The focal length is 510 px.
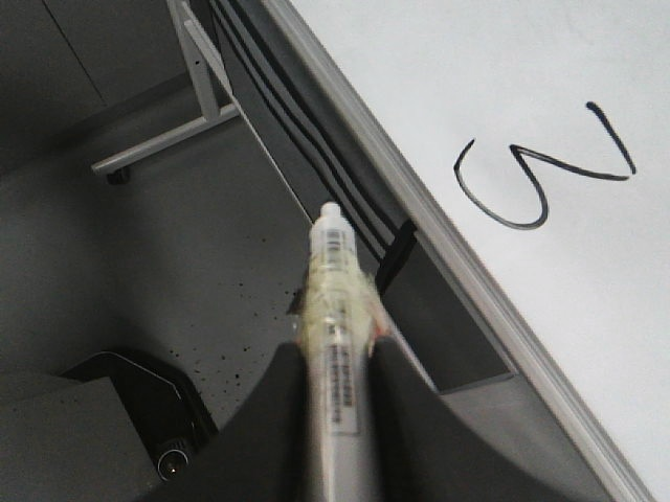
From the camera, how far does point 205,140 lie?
48.57 inches

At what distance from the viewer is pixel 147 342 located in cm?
106.3

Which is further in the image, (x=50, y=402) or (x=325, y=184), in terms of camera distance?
(x=50, y=402)

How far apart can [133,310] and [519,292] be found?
97.0cm

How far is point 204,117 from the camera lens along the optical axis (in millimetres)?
1175

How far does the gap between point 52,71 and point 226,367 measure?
665 mm

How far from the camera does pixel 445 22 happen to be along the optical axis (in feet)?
0.906

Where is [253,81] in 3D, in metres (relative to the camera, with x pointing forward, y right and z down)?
(0.595, -0.099, -0.184)

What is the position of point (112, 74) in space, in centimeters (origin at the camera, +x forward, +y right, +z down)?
(106.0, -46.5, -33.9)

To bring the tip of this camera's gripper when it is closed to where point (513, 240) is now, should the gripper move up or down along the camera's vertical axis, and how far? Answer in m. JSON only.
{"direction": "up", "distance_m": 0.032}

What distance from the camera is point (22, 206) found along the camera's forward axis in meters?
1.148

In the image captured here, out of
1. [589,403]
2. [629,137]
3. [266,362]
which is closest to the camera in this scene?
[629,137]

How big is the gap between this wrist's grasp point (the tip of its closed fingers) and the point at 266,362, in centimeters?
98.8

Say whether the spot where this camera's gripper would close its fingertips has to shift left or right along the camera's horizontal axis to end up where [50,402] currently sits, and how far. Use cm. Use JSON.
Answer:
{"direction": "left", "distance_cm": 38.7}

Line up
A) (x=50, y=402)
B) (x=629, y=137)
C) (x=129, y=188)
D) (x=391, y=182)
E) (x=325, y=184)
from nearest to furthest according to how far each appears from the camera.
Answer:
(x=629, y=137), (x=391, y=182), (x=325, y=184), (x=50, y=402), (x=129, y=188)

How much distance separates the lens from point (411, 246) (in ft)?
1.499

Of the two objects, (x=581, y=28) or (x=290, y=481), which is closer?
(x=290, y=481)

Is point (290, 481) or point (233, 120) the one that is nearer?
point (290, 481)

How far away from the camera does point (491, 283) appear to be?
29.0 cm

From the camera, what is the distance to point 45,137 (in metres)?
1.131

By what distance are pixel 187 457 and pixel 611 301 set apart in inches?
30.06

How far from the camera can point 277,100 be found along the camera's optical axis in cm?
55.4

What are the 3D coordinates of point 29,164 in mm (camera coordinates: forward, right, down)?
(1168, -699, -170)

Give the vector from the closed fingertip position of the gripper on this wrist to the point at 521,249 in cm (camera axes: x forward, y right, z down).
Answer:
(15.6, 9.6, -2.7)

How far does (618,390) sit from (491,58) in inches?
6.99

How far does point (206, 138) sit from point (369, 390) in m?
1.213

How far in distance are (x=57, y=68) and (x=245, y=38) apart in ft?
2.030
